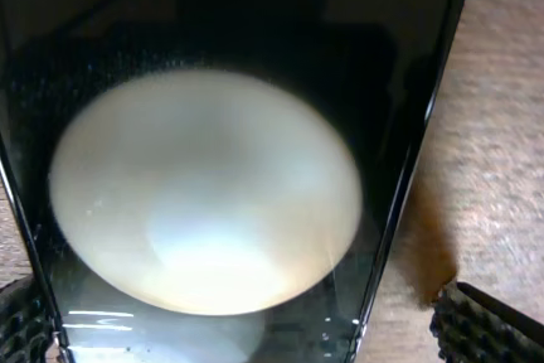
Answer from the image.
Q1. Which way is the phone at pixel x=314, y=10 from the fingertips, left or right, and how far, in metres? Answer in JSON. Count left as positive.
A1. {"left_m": -0.009}

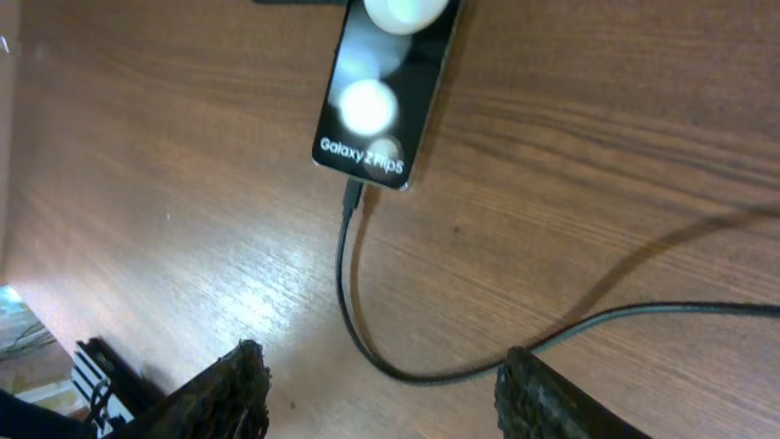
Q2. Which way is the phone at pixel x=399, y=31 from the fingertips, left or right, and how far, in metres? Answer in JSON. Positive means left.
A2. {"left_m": -0.006}

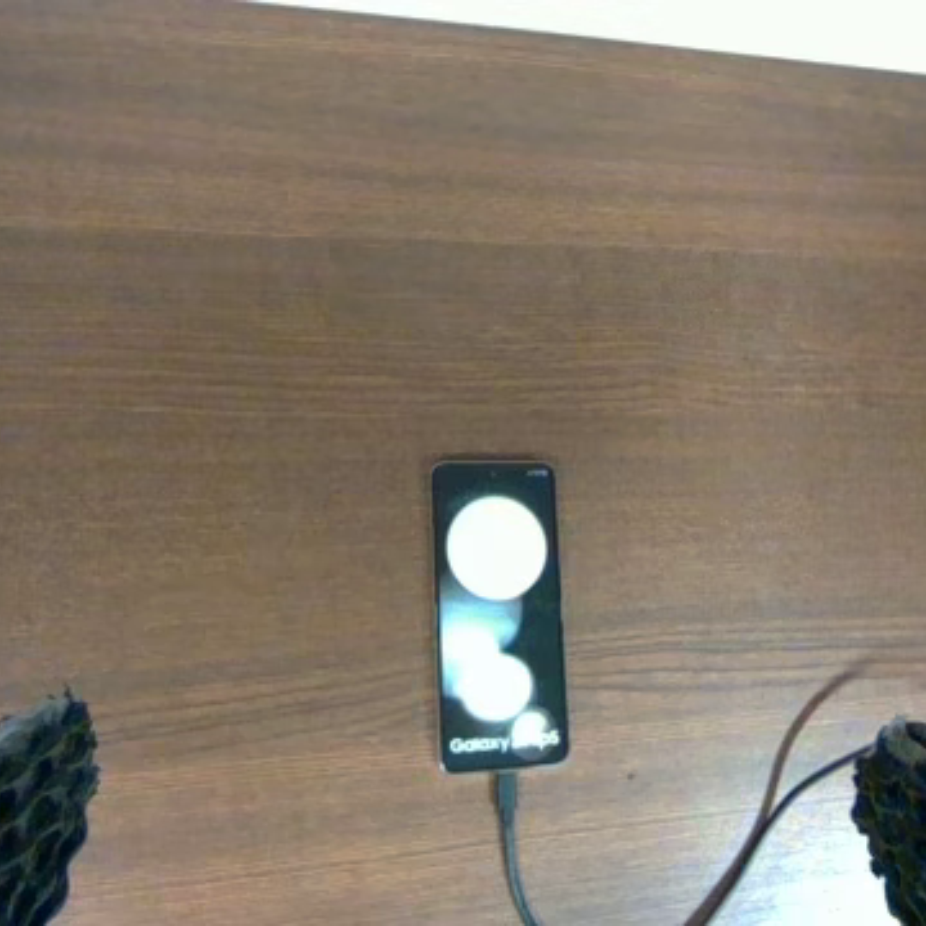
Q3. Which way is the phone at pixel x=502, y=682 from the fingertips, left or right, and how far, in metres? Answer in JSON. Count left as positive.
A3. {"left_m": -0.004}

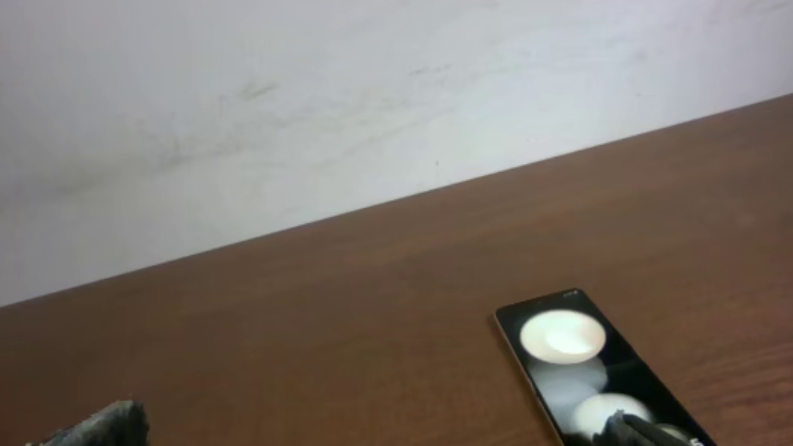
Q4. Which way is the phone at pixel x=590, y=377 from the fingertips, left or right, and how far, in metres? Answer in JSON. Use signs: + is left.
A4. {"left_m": -0.132}

